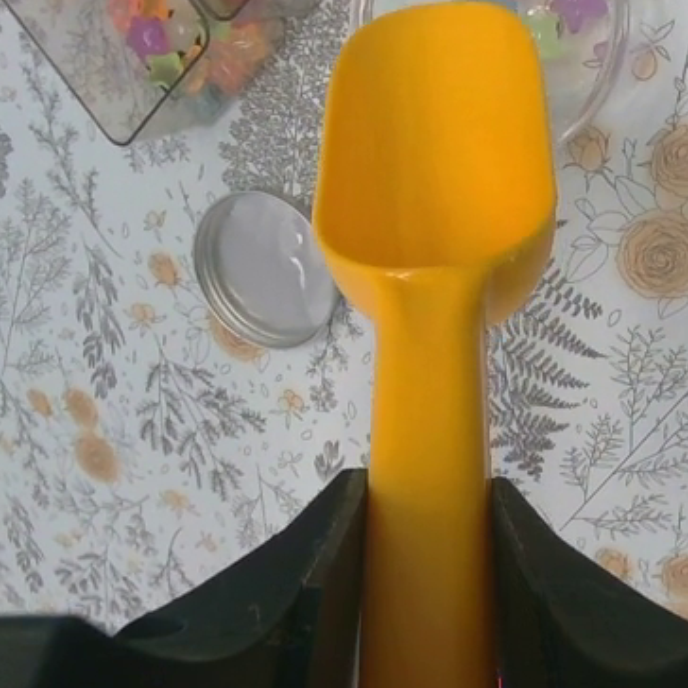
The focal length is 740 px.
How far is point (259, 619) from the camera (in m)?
0.08
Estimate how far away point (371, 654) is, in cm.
11.4
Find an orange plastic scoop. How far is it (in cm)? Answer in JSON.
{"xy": [435, 199], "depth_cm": 19.9}
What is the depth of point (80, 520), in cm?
56.8
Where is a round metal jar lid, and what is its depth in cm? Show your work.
Pixel: (267, 284)
Opposite edges: (230, 195), (292, 347)
Span in the image = √((292 − 230)² + (347 − 195)²) = 164 px
True span ≈ 8.8 cm
Depth = focal length × true span / span in the image = 740 × 8.8 / 164 = 39.7 cm
